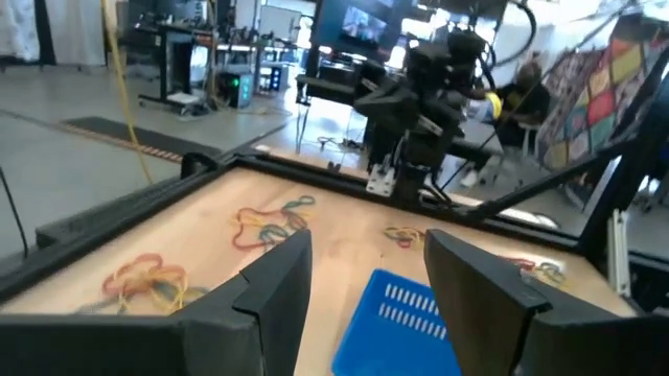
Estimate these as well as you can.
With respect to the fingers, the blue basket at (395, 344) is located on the right.
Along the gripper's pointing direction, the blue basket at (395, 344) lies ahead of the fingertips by 18.1cm.
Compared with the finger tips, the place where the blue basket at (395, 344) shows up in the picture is lower.
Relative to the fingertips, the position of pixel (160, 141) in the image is higher.
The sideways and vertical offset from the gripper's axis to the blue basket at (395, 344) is 5.0cm right and 21.5cm down.
